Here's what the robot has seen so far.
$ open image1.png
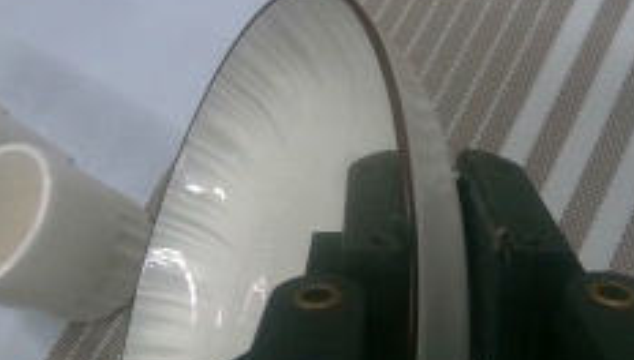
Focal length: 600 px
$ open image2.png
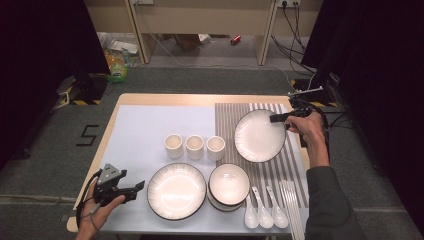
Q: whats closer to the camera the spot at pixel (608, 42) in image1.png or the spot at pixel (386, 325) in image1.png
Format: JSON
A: {"result": "spot at pixel (386, 325) in image1.png"}
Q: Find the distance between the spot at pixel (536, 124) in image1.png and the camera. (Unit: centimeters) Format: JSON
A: {"result_cm": 24.1}
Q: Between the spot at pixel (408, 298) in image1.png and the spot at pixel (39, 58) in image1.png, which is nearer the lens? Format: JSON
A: {"result": "spot at pixel (408, 298) in image1.png"}
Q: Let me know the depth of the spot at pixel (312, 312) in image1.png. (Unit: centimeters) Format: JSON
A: {"result_cm": 6.9}
